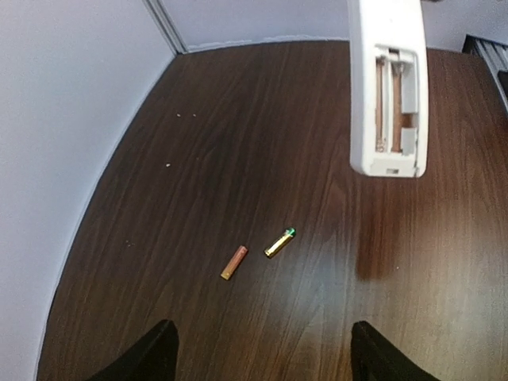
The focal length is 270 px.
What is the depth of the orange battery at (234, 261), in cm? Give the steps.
Actual span ~ 4.4 cm
Endpoints: (223, 279), (244, 247)
Span in pixels = sqrt((244 - 223)**2 + (279 - 247)**2) = 38 px
Distance = focal length * actual span / span in pixels = 270 * 4.4 / 38 = 31.3 cm
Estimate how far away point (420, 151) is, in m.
0.11
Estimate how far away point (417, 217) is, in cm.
27.2
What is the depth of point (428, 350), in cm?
20.7
